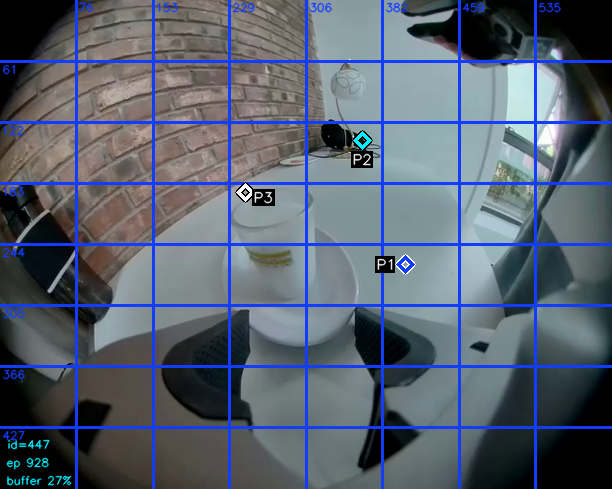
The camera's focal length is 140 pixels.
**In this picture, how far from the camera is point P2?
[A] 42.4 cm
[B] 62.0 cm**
B

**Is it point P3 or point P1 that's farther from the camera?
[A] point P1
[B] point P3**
B

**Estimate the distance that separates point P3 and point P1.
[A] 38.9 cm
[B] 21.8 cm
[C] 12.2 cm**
A

